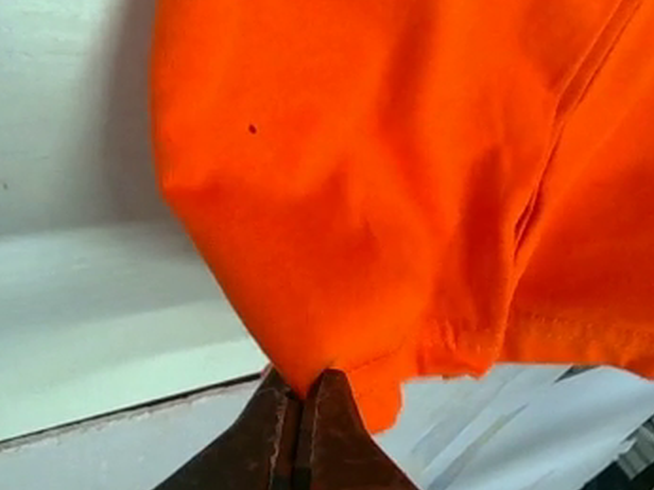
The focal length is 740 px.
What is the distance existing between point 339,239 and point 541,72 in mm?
63

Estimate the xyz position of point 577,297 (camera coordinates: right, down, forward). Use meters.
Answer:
(0.077, 0.016, 0.227)

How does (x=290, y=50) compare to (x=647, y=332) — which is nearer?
(x=290, y=50)

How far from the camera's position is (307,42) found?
0.141 meters

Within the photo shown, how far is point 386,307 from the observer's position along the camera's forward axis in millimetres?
174

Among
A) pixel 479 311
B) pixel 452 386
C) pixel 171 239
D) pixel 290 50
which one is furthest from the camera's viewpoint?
pixel 452 386

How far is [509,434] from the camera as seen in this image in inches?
20.03

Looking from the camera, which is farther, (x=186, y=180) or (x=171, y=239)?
(x=171, y=239)

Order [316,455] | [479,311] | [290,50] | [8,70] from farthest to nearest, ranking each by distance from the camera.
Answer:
[479,311]
[290,50]
[8,70]
[316,455]

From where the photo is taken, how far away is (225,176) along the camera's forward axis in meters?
0.151

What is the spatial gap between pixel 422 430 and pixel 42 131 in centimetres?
29.3

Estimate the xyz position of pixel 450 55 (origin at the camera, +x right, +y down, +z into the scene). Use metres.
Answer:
(0.026, -0.039, 0.157)

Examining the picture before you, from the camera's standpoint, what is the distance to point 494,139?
18.8 cm

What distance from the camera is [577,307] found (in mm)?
226

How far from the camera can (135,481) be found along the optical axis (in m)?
0.247

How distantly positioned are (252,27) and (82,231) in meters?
0.056

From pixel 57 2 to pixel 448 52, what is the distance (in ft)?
0.254

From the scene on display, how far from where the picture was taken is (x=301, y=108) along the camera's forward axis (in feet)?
0.497

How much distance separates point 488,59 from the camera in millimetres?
169

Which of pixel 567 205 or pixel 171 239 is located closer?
pixel 171 239

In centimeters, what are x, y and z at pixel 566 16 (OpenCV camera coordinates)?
(5.3, -5.1, 16.8)

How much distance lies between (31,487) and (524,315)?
6.17 inches

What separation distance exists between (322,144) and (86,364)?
8.4cm
